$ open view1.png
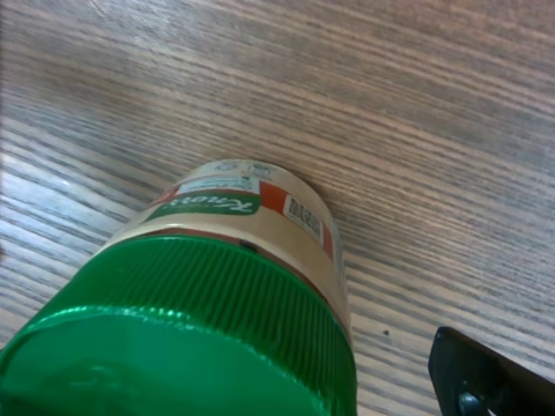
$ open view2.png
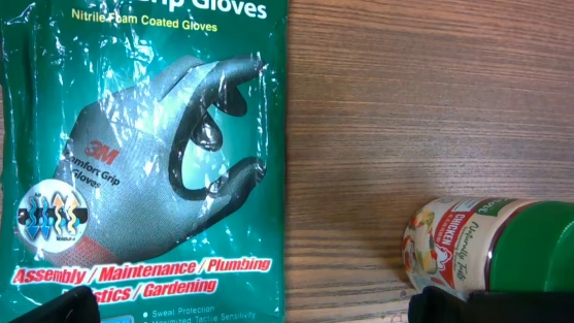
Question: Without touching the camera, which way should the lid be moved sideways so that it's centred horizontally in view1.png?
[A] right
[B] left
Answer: A

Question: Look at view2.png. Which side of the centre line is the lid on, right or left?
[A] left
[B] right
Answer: B

